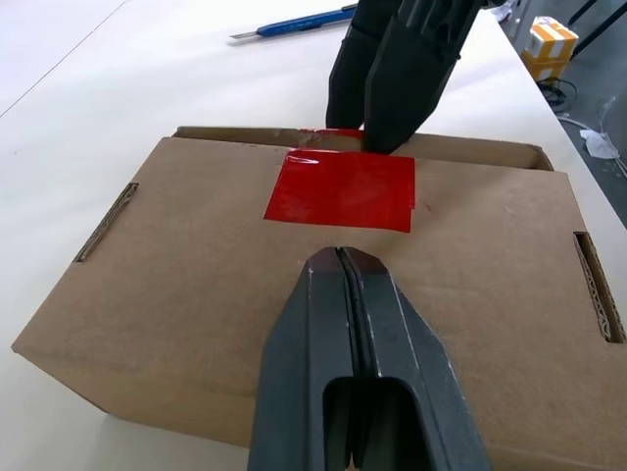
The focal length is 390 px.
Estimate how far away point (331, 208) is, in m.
0.120
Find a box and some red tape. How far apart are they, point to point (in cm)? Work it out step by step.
Box: pixel (153, 326), depth ≈ 9.4 cm
Red tape: pixel (325, 186), depth ≈ 12.6 cm
Difference across the image ≈ 5.7 cm
Depth difference = 12.6 − 9.4 = 3.2 cm
Straight-line distance = √(difference across the image² + depth difference²) = √(5.7² + 3.2²) = 6.5 cm
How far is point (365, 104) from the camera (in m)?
0.138
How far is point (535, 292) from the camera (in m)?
0.099
